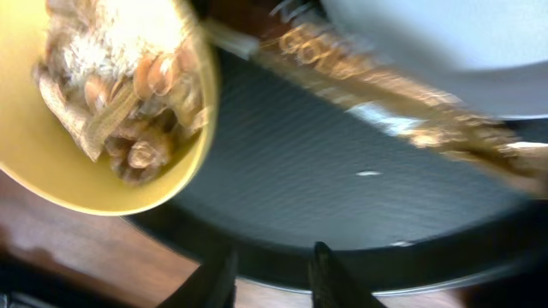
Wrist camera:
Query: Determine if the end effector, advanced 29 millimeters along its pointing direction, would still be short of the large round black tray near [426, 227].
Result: Yes
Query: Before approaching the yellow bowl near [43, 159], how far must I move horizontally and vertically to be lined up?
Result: Left 114 millimeters, then up 11 millimeters
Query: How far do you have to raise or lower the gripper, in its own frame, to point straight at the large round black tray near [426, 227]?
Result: Down 40 millimeters
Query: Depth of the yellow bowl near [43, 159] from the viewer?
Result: 138 millimeters
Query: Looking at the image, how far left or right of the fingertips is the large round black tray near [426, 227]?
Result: Right 95 millimeters
